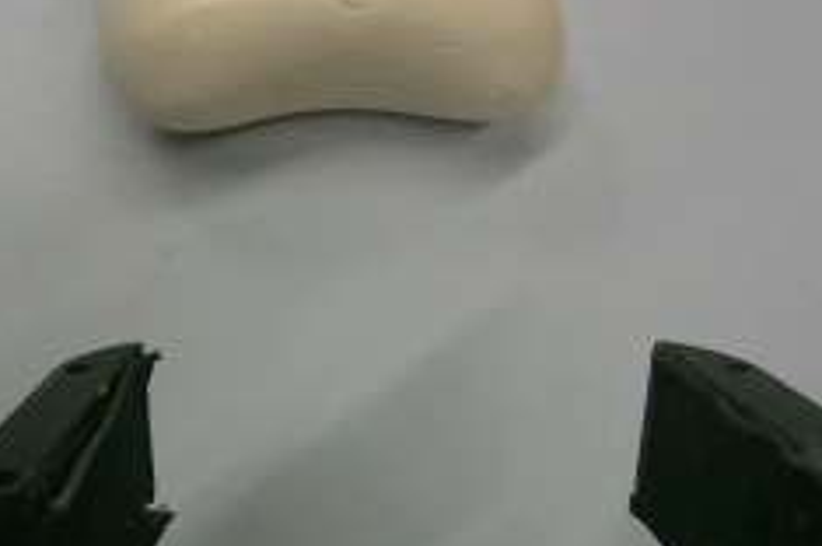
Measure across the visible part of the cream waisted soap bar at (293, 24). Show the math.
True span ~ 8.8 cm
Edges: (99, 24), (557, 24)
Apparent span = 557 - 99 = 458 px
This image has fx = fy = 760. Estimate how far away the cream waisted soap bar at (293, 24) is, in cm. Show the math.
Distance from the camera = focal length * true span / apparent span = 760 * 8.8 / 458 = 14.6 cm
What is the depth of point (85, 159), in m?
0.156
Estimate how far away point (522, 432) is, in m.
0.143
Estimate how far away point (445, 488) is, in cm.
13.7
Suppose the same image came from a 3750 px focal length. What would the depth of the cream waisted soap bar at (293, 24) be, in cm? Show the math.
Distance from the camera = focal length * true span / apparent span = 3750 * 8.8 / 458 = 72.1 cm
